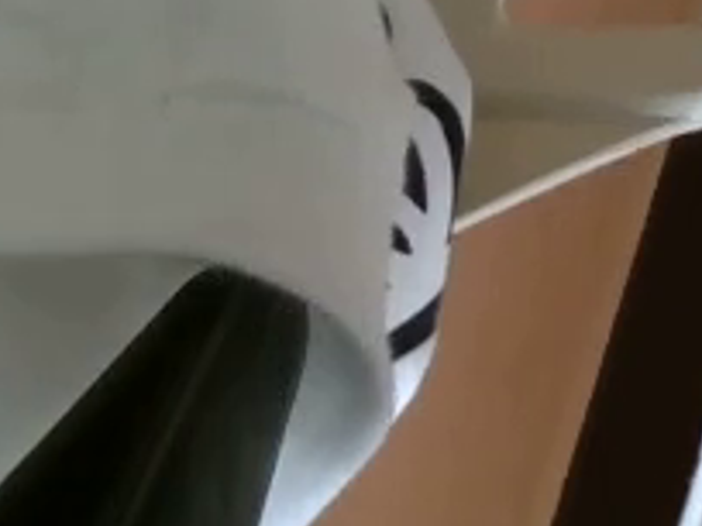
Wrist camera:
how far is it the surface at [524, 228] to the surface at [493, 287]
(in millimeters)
42 mm
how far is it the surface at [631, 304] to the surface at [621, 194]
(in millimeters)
78 mm
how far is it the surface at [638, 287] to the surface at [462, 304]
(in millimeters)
159 mm
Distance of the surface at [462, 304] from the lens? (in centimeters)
68.0 cm
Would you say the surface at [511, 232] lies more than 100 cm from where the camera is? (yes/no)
no
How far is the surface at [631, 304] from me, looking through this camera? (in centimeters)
76.3 cm
